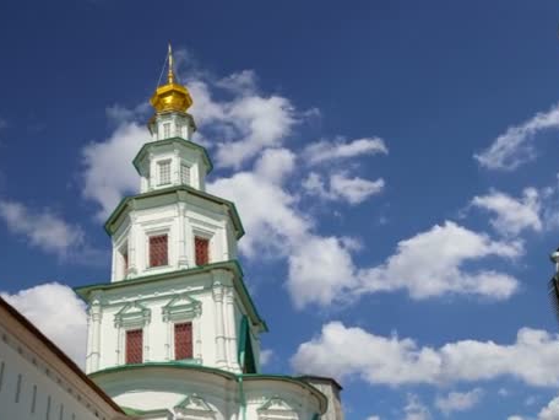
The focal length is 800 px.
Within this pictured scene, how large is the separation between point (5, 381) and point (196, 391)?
12279mm

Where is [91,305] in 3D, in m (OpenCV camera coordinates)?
(-8.05, 4.06, 34.18)

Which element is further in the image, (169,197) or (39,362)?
(169,197)

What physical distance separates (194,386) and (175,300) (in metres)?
5.07

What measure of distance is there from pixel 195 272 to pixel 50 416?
14.0 m

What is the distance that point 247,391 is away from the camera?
98.8 ft

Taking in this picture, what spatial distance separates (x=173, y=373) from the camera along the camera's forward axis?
29199 mm

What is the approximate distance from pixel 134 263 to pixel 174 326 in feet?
12.1

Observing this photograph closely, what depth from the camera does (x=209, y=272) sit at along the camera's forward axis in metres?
33.4

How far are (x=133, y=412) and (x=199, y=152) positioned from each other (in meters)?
14.8

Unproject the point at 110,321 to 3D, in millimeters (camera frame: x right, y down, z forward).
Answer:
(-7114, 4681, 33709)

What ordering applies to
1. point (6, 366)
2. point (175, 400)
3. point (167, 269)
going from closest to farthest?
point (6, 366) < point (175, 400) < point (167, 269)

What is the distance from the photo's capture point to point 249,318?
3597 cm

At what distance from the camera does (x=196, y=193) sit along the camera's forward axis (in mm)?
36199

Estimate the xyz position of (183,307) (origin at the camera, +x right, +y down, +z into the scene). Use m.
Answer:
(-4.00, 4.05, 33.17)

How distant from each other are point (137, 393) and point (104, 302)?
6.24m

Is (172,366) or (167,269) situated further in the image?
(167,269)

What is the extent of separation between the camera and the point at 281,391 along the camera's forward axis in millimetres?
30422

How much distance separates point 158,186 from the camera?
3739 centimetres

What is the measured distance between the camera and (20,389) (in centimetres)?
1842

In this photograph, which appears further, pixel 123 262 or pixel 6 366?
pixel 123 262

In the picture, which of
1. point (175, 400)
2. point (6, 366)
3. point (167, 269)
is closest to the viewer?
point (6, 366)

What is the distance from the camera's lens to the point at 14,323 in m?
18.1
